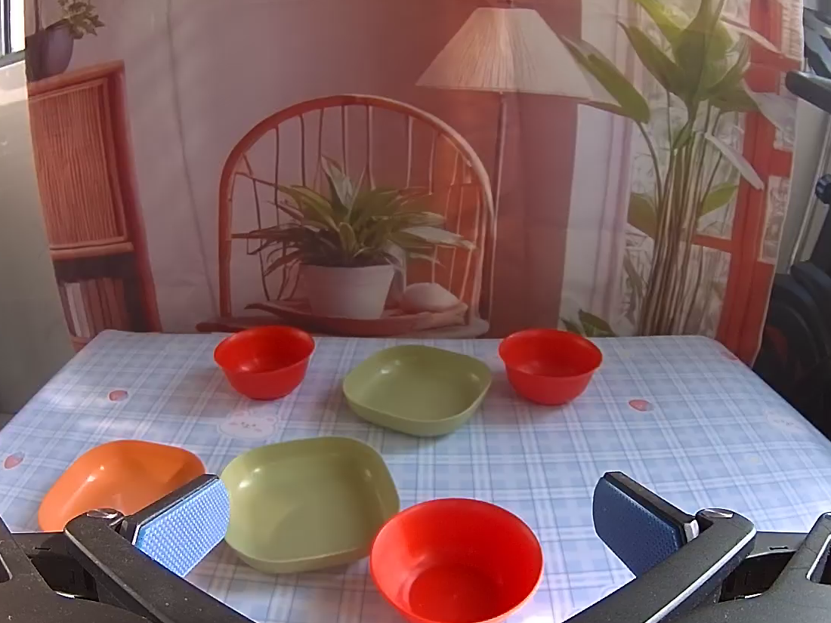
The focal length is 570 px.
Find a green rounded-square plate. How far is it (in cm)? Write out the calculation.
Pixel: (426, 391)
Opposite edges: (348, 373), (480, 404)
Size in the image = sqrt((480 - 348)^2 + (404 - 373)^2) = 136 px
Real size: about 14.9 cm
Distance = focal length * real size / size in the image = 570 * 14.9 / 136 = 62.4 cm
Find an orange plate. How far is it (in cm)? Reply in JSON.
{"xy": [124, 476], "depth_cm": 49.0}
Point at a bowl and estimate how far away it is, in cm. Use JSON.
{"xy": [455, 565], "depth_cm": 41.6}
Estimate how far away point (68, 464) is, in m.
0.509
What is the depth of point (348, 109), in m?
0.733
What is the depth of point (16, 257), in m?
1.209
